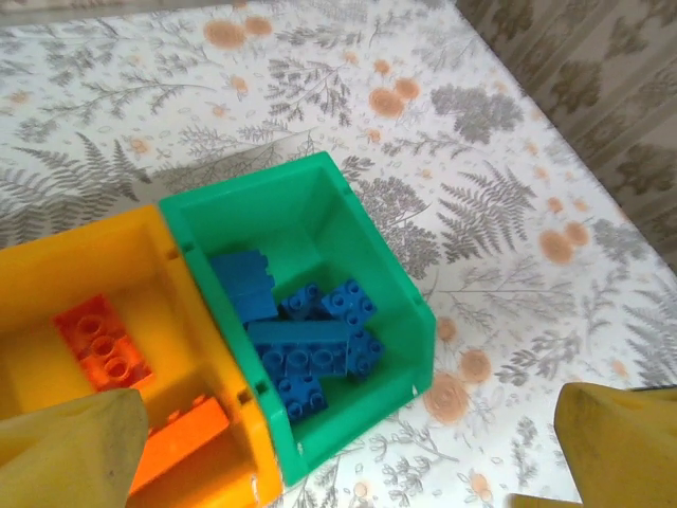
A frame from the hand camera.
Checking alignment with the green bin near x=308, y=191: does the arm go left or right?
Left
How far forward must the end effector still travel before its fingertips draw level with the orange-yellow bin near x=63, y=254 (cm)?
12.5 centimeters
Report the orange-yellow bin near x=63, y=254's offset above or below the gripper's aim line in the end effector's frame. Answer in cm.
Down: 2.3 centimeters
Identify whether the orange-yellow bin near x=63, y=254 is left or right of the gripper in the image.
Left
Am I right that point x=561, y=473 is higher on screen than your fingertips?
No
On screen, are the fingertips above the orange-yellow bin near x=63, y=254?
No
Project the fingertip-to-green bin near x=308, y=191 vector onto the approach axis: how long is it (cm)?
22.8 centimeters
